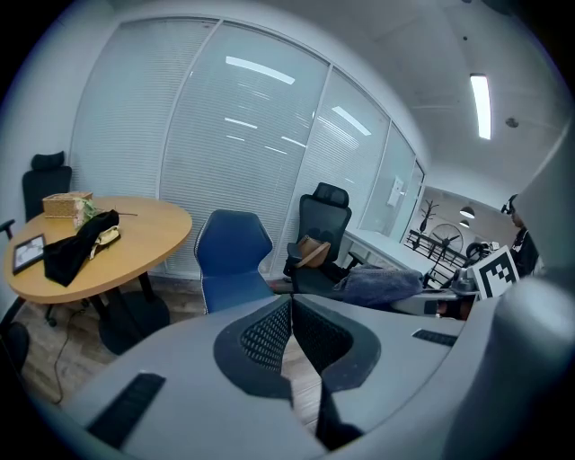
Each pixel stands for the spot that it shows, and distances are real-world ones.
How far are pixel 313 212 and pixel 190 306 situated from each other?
1270mm

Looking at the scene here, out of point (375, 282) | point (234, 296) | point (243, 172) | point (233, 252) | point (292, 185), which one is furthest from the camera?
point (292, 185)

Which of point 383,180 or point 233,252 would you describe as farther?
point 383,180

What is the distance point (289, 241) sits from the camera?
134.7 cm

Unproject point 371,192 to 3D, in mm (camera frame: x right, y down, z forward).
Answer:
(1088, -482, 1572)

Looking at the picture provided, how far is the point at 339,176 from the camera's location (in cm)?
127.7

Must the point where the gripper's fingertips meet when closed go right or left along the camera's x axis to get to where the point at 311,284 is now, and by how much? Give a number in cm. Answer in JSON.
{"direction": "right", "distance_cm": 15.1}

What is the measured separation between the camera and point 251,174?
0.963 m

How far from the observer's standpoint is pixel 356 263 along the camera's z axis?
103.7 cm

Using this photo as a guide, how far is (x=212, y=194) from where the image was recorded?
35.55 inches

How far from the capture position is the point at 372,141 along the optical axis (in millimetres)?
1281

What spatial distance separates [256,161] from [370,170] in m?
1.349

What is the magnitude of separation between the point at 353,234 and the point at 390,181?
118.8 centimetres

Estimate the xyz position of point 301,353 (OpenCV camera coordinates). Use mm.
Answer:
(95, 869, 752)

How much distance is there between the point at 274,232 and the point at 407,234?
3.278 meters

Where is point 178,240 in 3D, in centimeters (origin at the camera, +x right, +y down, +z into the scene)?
(-41.5, 4.1, 43.3)

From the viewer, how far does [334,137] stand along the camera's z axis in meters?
1.090

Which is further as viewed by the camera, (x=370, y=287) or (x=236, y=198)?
(x=236, y=198)

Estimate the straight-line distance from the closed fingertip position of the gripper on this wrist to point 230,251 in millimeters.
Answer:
709

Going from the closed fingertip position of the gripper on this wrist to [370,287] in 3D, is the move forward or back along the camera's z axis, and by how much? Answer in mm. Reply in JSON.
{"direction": "forward", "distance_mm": 91}

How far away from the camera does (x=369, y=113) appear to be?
3.676 ft

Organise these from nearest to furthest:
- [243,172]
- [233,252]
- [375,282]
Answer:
[375,282], [233,252], [243,172]

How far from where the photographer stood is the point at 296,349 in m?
0.781

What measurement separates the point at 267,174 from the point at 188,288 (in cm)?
118.4

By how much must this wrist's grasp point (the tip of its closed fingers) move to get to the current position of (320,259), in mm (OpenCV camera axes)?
(265, 195, 998)

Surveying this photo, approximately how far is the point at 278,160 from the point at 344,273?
1.076 metres

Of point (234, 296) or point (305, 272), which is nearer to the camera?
point (234, 296)
